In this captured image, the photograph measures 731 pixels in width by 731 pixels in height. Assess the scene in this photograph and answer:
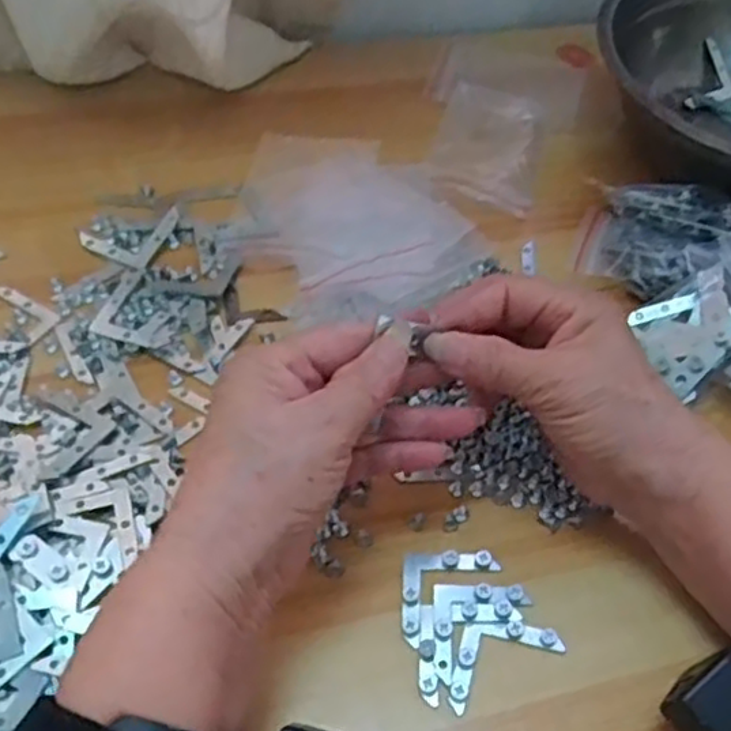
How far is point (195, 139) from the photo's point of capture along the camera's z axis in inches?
21.35

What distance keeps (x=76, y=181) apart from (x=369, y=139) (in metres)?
0.173

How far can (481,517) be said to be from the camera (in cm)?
36.6

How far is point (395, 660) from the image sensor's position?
12.71 inches

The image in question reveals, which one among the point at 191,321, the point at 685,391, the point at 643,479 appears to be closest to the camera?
the point at 643,479

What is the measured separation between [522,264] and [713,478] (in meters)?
0.204

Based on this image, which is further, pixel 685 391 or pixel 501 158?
pixel 501 158

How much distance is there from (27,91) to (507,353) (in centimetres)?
41.0

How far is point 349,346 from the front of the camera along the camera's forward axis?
1.044 feet

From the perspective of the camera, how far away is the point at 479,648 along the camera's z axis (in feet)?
1.060

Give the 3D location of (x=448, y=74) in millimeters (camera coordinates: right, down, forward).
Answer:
(58, -194, 578)

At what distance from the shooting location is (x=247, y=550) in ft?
0.868

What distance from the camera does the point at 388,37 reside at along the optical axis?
628 mm

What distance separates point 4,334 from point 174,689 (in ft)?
0.830

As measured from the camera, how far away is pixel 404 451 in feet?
1.077

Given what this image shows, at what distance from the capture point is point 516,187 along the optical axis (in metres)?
0.507

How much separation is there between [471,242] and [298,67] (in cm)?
20.5

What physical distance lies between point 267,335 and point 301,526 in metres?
0.177

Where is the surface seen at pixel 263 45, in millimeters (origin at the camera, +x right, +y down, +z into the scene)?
(-63, -205, 574)

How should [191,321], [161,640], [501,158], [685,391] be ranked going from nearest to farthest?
[161,640] → [685,391] → [191,321] → [501,158]

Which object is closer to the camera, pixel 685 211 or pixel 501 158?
pixel 685 211

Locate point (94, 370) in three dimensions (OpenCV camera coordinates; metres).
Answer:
(-0.130, 0.004, 0.423)

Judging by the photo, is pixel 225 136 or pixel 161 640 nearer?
pixel 161 640
